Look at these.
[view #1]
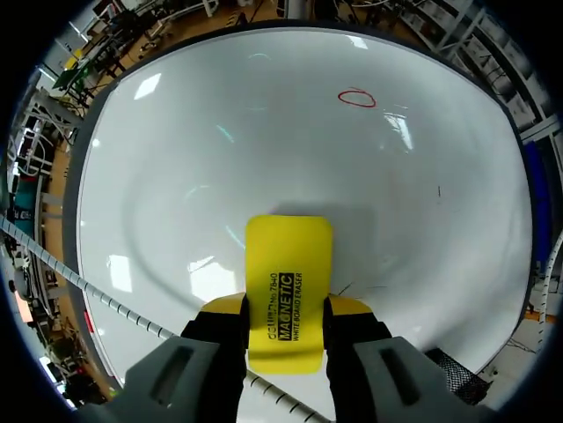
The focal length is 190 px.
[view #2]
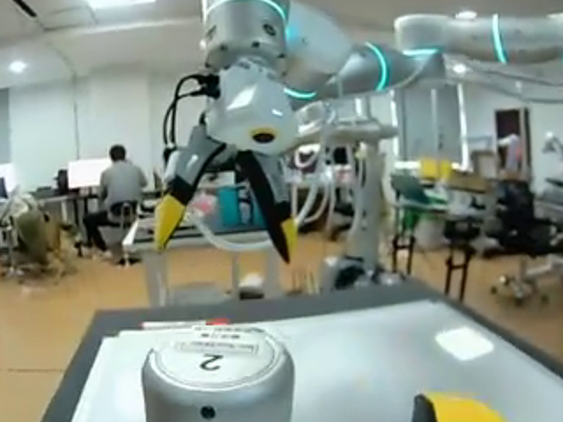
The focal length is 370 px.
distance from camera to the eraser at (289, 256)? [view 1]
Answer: 9.3 centimetres from the camera.
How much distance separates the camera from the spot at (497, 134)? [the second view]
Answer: 505.4 centimetres.
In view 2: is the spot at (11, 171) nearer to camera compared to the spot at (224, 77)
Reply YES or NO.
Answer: NO.
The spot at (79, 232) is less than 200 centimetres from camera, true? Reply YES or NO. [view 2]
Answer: NO.
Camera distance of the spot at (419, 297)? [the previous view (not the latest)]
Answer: The camera is 11.9 centimetres from the spot at (419, 297).
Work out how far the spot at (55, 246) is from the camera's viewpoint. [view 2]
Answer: I'd say 310.1 centimetres.
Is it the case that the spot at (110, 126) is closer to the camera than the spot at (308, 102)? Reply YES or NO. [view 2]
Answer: NO.
